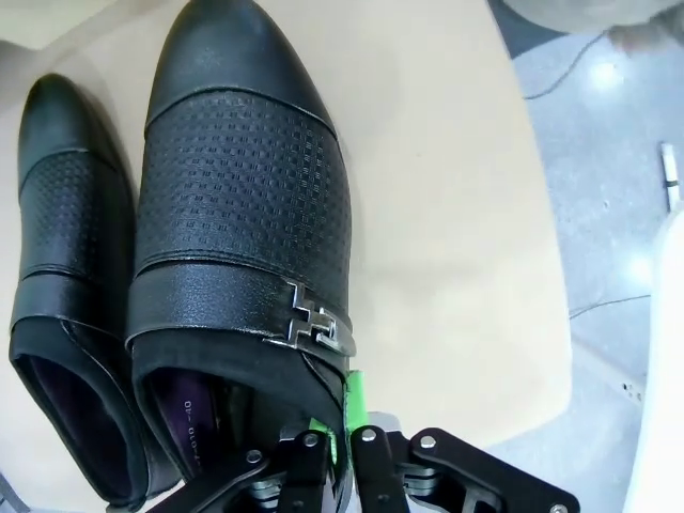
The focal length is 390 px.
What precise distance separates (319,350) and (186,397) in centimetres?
4.5

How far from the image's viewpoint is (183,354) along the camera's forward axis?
3.61 inches

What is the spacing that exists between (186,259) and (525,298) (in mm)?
195

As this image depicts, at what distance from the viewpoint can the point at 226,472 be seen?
0.087m

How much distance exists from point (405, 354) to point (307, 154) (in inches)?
6.21

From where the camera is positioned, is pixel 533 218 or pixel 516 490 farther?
pixel 533 218

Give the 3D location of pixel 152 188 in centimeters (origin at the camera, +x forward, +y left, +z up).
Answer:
(11.1, 5.6, 2.5)

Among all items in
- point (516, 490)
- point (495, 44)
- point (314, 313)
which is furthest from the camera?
point (495, 44)

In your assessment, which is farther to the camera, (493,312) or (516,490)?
(493,312)

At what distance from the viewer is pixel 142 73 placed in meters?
0.224

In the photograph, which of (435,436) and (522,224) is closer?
(435,436)

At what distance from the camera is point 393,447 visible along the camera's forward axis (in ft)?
0.314

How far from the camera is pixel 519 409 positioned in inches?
9.15

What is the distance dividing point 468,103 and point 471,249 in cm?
8.4

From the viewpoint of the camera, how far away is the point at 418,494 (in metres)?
0.094

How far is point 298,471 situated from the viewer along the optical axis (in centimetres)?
8.6

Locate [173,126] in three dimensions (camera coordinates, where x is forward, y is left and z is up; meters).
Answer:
(0.113, 0.051, 0.046)

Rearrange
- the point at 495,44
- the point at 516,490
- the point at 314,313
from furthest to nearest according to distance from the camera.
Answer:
the point at 495,44
the point at 314,313
the point at 516,490

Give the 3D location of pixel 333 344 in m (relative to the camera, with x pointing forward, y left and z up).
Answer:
(0.109, 0.000, -0.021)

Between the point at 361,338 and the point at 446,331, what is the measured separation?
53mm

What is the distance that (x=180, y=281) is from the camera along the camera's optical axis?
9.7 cm

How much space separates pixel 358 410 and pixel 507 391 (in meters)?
0.164

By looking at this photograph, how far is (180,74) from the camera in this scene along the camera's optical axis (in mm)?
119
